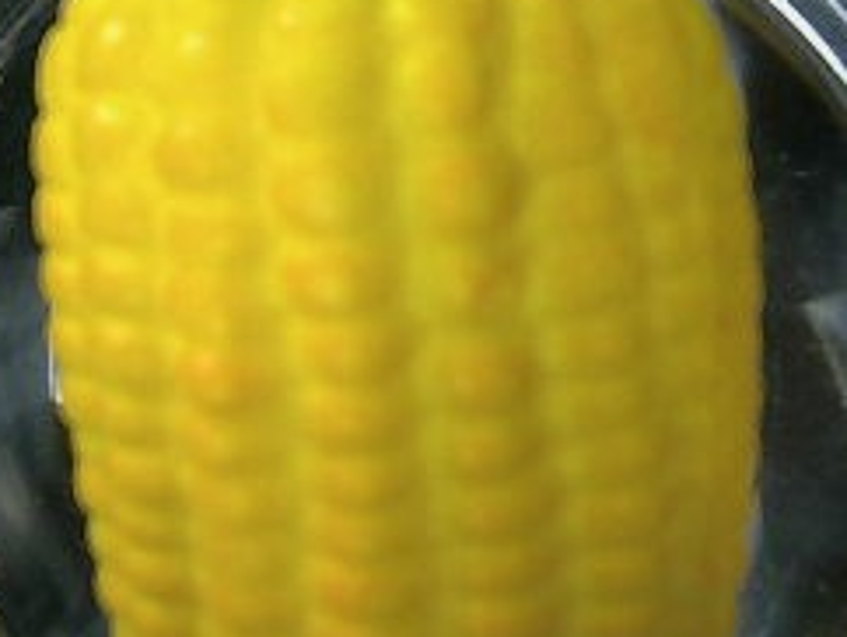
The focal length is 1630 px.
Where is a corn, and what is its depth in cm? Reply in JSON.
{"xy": [400, 257], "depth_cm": 10.8}
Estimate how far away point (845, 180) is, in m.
0.273
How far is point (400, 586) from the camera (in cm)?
11.4
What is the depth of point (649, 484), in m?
0.115
